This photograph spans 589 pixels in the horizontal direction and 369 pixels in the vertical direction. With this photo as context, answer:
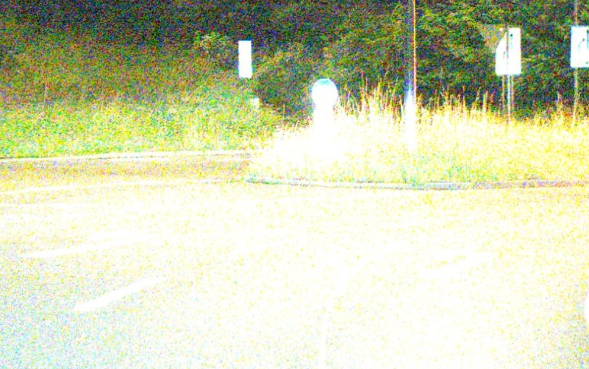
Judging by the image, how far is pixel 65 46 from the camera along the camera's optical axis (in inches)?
2151

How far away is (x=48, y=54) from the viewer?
2027 inches

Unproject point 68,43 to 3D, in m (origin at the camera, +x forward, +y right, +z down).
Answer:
(55.89, -5.02, -3.12)

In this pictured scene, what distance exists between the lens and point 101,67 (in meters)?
54.9

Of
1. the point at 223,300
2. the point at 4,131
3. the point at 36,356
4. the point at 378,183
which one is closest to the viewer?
the point at 36,356

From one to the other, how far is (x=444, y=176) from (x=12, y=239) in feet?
48.9

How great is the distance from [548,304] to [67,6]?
42467mm

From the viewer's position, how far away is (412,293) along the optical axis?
63.3ft

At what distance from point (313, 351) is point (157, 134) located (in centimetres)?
3652

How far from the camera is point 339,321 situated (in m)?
16.6

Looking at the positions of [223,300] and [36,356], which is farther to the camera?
[223,300]

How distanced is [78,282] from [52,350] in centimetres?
466

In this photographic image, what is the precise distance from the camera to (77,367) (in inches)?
530

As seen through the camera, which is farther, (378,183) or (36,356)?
(378,183)

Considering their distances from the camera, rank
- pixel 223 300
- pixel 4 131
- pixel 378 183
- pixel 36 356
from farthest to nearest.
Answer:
pixel 4 131, pixel 378 183, pixel 223 300, pixel 36 356

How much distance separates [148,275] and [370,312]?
314 centimetres

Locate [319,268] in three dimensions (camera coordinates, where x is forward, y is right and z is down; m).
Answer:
(21.67, 0.21, 0.71)

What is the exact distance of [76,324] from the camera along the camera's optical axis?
623 inches

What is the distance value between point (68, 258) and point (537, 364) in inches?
305

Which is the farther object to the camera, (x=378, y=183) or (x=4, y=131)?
(x=4, y=131)

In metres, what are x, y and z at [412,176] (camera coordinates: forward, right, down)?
(37.36, 1.74, -0.12)

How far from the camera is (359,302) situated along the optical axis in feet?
60.0

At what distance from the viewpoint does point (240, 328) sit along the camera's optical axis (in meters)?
15.8
